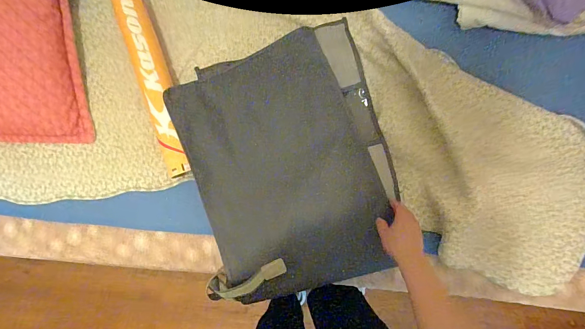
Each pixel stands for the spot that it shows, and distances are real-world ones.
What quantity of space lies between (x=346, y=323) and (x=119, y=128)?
25.82 inches

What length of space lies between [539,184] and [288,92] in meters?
0.525

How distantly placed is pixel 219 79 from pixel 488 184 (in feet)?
1.904

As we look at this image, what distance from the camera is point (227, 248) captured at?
2.158ft

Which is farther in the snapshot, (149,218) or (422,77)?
(149,218)

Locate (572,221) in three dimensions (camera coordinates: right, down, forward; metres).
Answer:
(0.548, 0.112, 0.627)

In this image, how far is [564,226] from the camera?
0.632m

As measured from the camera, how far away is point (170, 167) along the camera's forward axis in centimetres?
64.8

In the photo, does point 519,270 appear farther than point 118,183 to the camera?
No

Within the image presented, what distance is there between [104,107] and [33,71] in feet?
0.468

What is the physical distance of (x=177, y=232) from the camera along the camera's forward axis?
0.712m

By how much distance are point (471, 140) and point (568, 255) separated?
319 mm

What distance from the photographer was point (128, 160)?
0.729m

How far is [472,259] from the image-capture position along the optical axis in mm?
623

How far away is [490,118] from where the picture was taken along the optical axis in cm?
59.4

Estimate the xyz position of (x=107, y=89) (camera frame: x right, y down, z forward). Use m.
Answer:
(-0.426, -0.173, 0.739)

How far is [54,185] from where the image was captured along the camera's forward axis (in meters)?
0.732

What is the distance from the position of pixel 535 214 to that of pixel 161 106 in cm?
77.7

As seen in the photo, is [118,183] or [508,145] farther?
[118,183]

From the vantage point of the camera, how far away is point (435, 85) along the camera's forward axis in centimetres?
60.3

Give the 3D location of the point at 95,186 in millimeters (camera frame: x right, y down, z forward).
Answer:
(-447, 50, 727)
